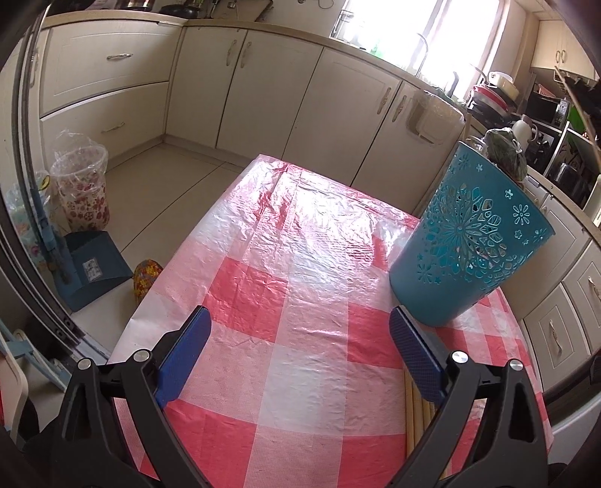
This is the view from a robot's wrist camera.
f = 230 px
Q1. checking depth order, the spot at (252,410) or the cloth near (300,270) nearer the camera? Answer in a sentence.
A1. It's the spot at (252,410).

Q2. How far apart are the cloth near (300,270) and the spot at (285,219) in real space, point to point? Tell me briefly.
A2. Close to 6.6 cm.

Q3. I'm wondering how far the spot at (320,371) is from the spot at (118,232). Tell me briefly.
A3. Best guess: 82.7 cm.

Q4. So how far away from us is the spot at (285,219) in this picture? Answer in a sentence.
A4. The camera is 24.1 cm from the spot at (285,219).

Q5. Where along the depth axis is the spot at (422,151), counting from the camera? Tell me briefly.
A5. 91.6 cm or so.

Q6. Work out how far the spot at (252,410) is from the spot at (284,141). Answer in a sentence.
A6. The distance is about 110.7 cm.

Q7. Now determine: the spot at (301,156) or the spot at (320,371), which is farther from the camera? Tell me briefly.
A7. Farther: the spot at (301,156)

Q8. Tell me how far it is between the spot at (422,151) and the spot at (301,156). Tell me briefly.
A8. 58.8 cm

